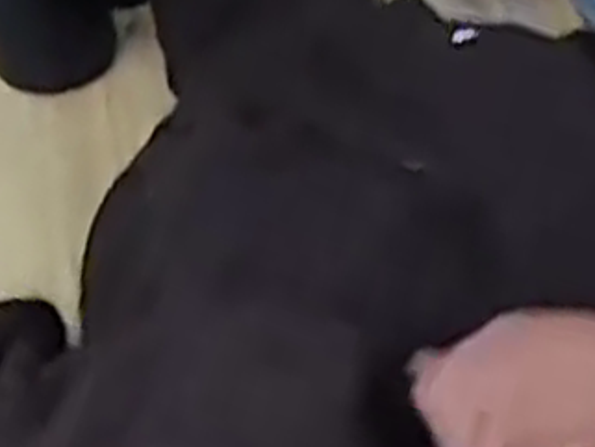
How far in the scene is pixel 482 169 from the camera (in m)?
0.599

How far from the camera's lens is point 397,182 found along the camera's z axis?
24.62 inches

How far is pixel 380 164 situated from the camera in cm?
63.7

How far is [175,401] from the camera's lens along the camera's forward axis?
0.439m

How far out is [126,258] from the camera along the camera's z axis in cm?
66.5

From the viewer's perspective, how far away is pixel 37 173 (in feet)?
2.653

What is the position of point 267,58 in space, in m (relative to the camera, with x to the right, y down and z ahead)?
(-0.016, -0.090, 0.742)

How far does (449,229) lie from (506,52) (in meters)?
0.091

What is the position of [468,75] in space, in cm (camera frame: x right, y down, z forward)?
(7.9, -6.9, 62.6)

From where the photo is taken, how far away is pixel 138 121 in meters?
0.801

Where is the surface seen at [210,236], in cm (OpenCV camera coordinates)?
(-4.1, 0.6, 62.9)

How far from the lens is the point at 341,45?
0.705 metres

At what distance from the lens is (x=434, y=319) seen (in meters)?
0.572
